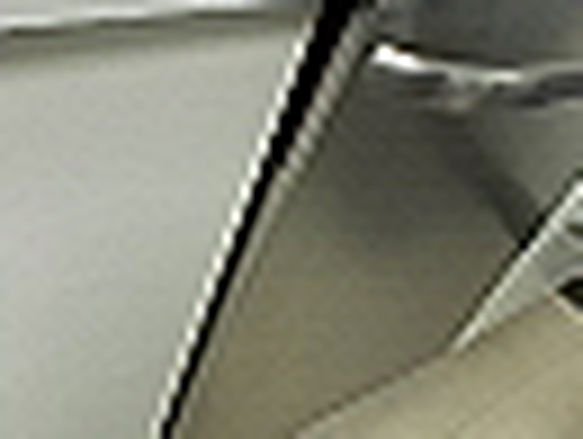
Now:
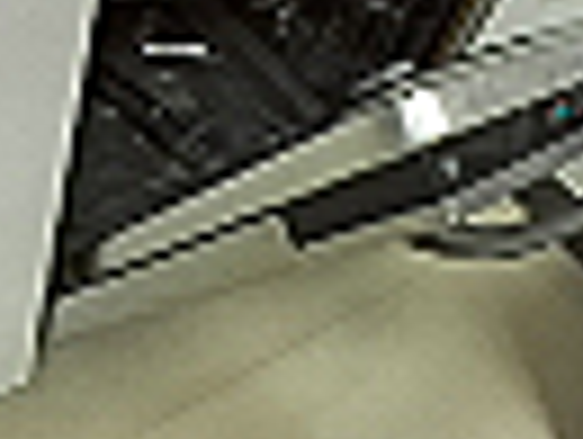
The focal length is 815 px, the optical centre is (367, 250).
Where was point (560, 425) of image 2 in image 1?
out of view
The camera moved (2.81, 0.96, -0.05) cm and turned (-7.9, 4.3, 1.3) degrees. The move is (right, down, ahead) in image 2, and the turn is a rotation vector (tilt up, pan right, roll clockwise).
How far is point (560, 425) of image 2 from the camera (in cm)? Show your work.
Match in image 1: out of view, so can't triangulate
Depth ≈ 144.7 cm
